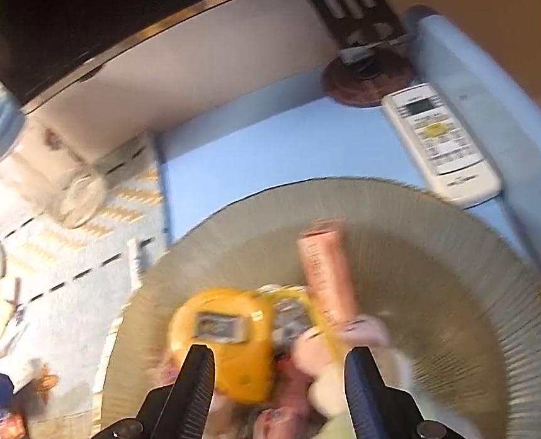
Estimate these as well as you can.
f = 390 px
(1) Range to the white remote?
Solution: 287 millimeters from the camera.
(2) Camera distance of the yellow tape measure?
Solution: 221 millimeters from the camera.
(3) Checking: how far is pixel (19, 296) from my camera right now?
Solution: Estimated at 385 millimeters.
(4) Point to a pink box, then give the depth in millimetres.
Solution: (329, 274), 209 millimeters
